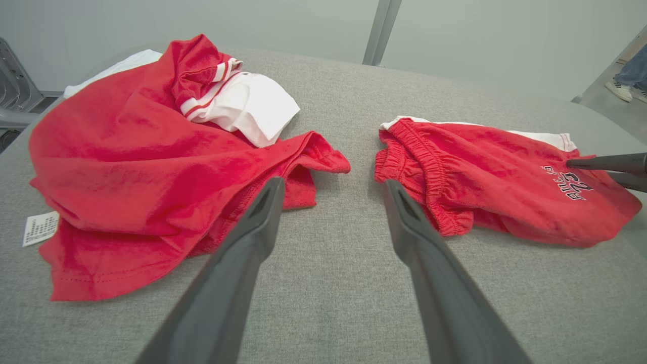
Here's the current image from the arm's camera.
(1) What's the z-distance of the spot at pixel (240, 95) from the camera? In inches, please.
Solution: 9.2 in
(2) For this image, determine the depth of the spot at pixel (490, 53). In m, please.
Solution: 0.744 m
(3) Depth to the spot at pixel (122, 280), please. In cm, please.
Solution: 15.2 cm
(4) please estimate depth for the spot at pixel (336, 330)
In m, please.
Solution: 0.170 m
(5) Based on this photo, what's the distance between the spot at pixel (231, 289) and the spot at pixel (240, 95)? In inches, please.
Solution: 8.1 in
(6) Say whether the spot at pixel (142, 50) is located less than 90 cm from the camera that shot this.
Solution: yes
